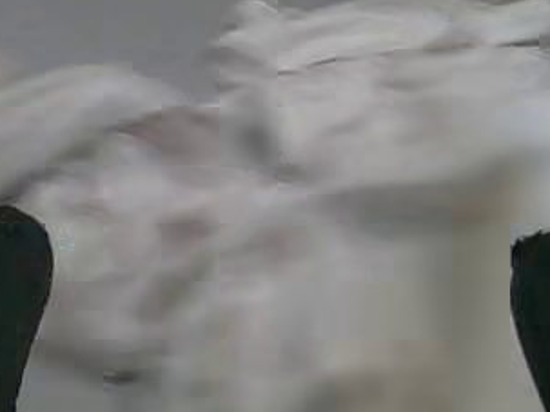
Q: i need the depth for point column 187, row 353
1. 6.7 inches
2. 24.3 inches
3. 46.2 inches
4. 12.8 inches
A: 1
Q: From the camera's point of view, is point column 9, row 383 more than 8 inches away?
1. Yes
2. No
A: 2
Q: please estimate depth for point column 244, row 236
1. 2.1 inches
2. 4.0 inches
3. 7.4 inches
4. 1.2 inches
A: 3
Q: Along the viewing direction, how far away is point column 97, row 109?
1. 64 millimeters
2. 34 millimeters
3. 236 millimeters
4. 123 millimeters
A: 3
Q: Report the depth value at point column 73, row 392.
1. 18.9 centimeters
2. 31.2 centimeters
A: 1
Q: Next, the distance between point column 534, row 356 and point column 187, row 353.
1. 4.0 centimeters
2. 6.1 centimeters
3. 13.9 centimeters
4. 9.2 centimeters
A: 4
